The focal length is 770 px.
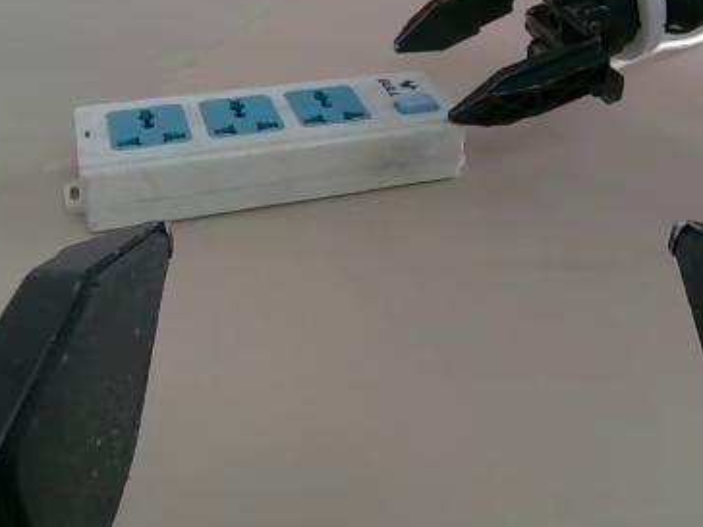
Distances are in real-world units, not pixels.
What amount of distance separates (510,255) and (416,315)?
6.0cm

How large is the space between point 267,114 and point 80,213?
0.316 feet

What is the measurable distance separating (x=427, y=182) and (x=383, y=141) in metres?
0.034

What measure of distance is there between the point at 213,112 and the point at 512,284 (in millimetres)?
157

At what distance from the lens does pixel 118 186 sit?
328mm

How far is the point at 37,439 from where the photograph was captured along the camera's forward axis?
64 mm

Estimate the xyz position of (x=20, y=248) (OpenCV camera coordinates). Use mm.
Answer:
(-140, -7, 323)

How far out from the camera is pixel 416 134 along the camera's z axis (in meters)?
0.363

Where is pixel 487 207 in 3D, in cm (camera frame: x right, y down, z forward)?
(6.4, -2.7, 36.2)

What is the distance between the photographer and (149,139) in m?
0.335

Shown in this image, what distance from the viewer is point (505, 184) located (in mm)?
380

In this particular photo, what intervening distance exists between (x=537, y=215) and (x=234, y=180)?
0.142m

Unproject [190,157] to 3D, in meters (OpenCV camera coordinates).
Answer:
(-0.070, -0.047, 0.331)

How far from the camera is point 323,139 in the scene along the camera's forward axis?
35.0 cm

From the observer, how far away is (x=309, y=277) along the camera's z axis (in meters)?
0.316

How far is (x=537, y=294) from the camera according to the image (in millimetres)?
316

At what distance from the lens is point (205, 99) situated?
0.363 m

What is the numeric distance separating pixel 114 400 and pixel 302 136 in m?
0.275
